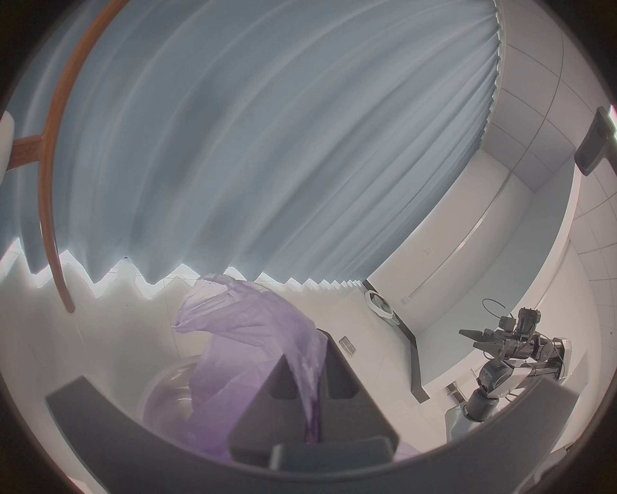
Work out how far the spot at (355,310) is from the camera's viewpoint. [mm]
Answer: I'd estimate 1416 mm.
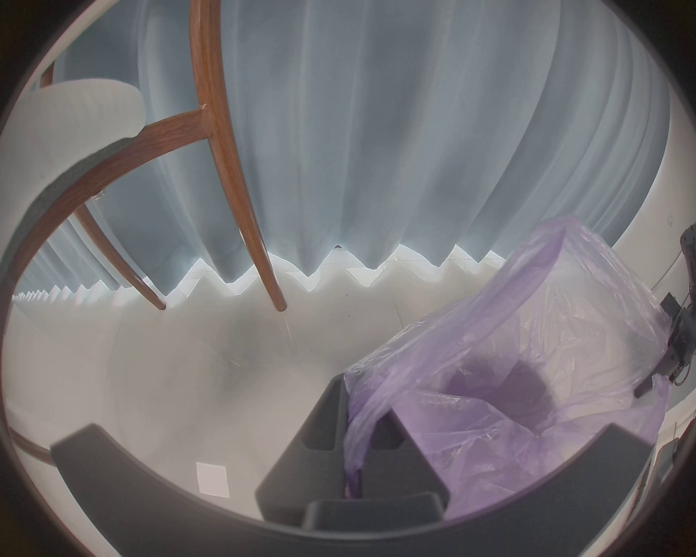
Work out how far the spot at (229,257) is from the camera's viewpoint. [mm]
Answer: I'd estimate 411 mm.
